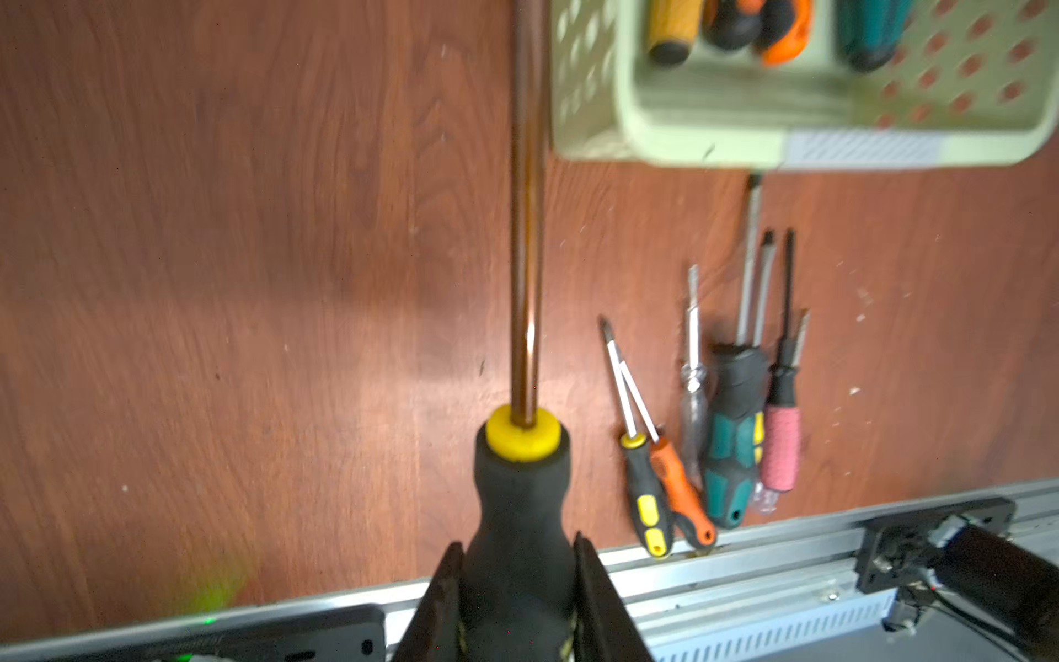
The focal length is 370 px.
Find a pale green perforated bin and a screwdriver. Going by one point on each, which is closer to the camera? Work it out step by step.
Pale green perforated bin: at (961, 104), depth ≈ 18.3 cm
Screwdriver: at (737, 421), depth ≈ 22.5 cm
Comparison: 18.3 < 22.5
Closer: pale green perforated bin
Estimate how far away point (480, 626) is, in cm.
6.7
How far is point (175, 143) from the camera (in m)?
0.146
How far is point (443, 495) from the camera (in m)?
0.214
